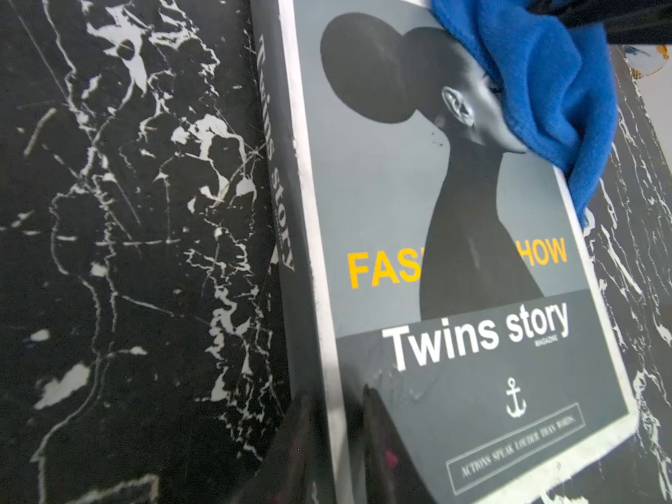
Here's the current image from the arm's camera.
Question: does point (431, 112) sit closer to the lens than the book seen at (379, 196) does
(A) Yes
(B) No
Answer: B

Question: what is distance of point (76, 377) to the camera
(A) 9.2 centimetres
(B) 14.9 centimetres
Answer: A

Question: Given 29 centimetres, is point (410, 140) nearer the camera than that?
(A) No
(B) Yes
Answer: B

